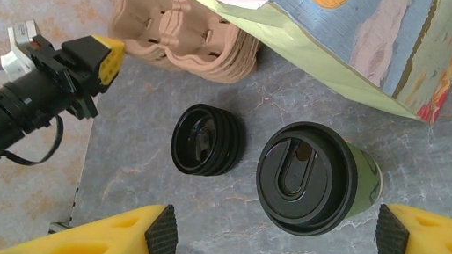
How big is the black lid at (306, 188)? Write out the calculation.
Actual size ≈ 8.5 cm
Opposite edges: (306, 123), (306, 235)
Apparent size = 235 − 123 = 112 px
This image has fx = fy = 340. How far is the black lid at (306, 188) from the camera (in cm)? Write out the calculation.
Depth = focal length × actual size ÷ apparent size = 340 × 8.5 ÷ 112 = 25.8 cm
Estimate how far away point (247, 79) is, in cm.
48.3
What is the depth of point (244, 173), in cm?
44.6
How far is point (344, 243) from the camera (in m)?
0.351
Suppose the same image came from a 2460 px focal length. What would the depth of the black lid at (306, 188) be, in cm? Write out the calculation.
Depth = focal length × actual size ÷ apparent size = 2460 × 8.5 ÷ 112 = 186.7 cm
